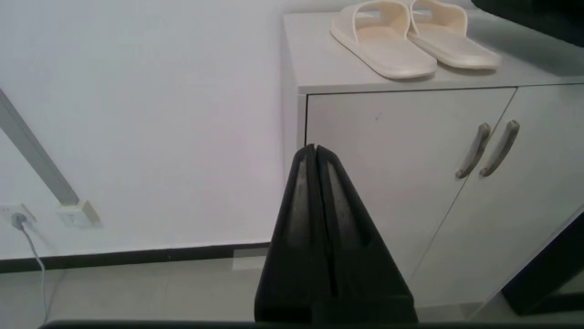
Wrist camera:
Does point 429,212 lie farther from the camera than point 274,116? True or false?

False

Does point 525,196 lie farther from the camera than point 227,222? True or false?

False

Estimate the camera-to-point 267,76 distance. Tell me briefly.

Roughly 54.1 cm from the viewpoint.

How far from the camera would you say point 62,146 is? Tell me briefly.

Close to 60.0 cm.

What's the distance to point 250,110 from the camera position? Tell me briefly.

Roughly 58.4 cm.

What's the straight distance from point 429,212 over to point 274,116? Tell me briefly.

About 33.2 cm apart.

